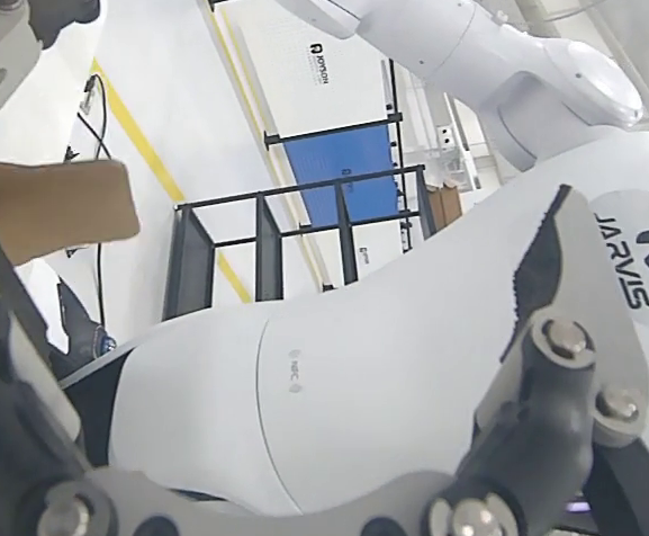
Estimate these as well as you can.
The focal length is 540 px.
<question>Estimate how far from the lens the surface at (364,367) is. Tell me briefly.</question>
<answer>Looks like 47.7 cm.</answer>
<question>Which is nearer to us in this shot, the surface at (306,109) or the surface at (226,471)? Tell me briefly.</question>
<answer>The surface at (226,471), I think.</answer>
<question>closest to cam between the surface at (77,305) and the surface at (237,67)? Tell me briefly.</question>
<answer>The surface at (77,305), I think.</answer>
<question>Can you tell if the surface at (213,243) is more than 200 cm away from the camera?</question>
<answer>Yes.</answer>
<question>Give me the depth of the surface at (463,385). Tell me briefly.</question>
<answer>Around 41.9 cm.</answer>
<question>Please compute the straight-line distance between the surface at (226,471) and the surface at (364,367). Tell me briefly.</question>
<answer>Approximately 15.9 cm.</answer>
